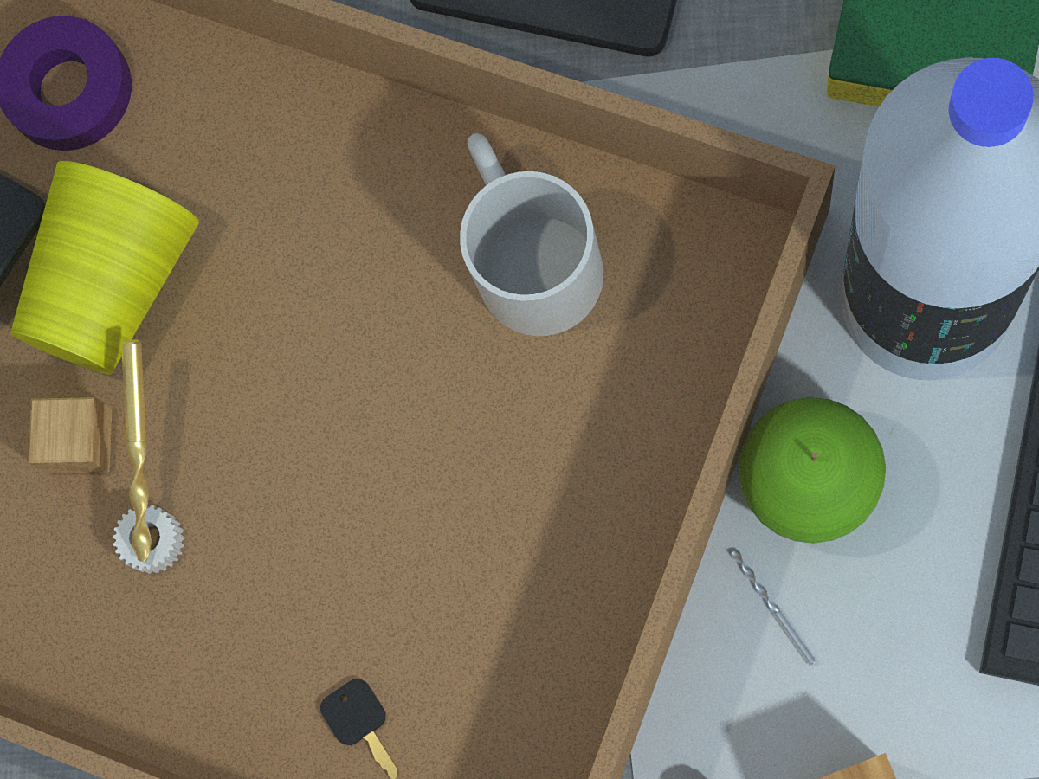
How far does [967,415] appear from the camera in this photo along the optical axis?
3.626ft

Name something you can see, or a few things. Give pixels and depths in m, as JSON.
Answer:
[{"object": "cup", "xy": [97, 265], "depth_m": 1.092}, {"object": "bottle", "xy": [945, 218], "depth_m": 0.869}]

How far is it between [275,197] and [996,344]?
1.261ft

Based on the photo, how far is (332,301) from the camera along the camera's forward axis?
45.23 inches

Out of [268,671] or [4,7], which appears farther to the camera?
[4,7]

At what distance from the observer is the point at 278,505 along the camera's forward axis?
1.130 m

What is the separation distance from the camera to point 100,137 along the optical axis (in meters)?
1.178

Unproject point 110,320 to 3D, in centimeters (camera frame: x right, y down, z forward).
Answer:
(-20.6, -3.5, 109.9)

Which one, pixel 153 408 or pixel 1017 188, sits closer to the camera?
pixel 1017 188

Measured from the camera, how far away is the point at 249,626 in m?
1.118

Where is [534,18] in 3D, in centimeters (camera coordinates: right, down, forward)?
(0.8, -19.8, 116.5)

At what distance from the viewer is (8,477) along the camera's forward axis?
1.148m

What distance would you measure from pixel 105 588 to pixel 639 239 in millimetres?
332

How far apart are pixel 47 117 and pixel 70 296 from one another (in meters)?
0.128

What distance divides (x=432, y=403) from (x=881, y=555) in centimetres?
24.3

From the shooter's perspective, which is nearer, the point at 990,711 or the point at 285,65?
the point at 990,711

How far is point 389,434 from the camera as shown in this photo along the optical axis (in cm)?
113.1

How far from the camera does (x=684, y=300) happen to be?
1129mm
